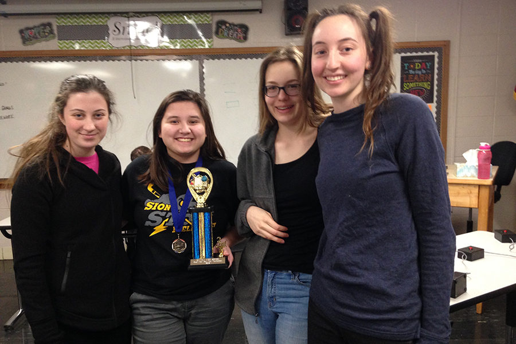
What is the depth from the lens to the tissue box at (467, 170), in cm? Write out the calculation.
Edge pixels: (456, 170), (477, 170)
Actual span across the line of sight ≈ 18.5 cm
Span in the image = 477 − 456 = 21 px
Focal length ≈ 370 px
Depth = focal length × actual span ÷ span in the image = 370 × 18.5 ÷ 21 = 326.0 cm
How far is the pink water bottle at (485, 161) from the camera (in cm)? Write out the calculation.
Edge pixels: (484, 142), (484, 179)
Actual span across the line of sight ≈ 31.3 cm
Span in the image = 179 − 142 = 37 px
Depth = focal length × actual span ÷ span in the image = 370 × 31.3 ÷ 37 = 313.0 cm
